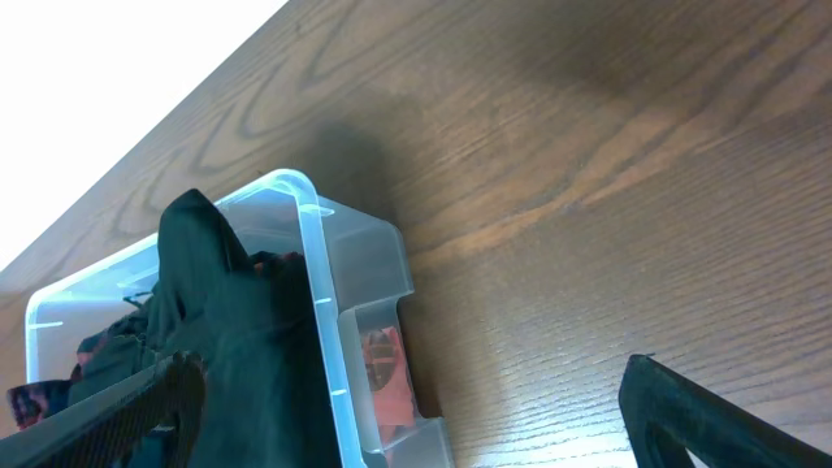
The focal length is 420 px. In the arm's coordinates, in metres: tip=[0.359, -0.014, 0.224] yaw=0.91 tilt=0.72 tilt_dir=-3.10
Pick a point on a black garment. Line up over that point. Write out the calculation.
Black garment: at (232, 313)
Where the gripper would land: (577, 310)
Gap right in the picture ≈ -0.162 m
Gap up in the picture ≈ 0.002 m
Picture right, in the arm's axes = (cos(yaw), sin(yaw)) = (cos(0.91), sin(0.91)) = (0.614, 0.790)
Picture up, in the arm's axes = (-sin(yaw), cos(yaw)) = (-0.790, 0.614)
Move = gap right × picture right + gap up × picture up = -0.162 × (0.614, 0.790) + 0.002 × (-0.790, 0.614) = (-0.101, -0.127) m
Goal = tip + move = (0.359, -0.014) + (-0.101, -0.127) = (0.258, -0.141) m
Length of the move = √((-0.101)² + (-0.127)²) = 0.162 m
Already lined up (within 0.02 m)? 0.162 ≥ 0.02, so no
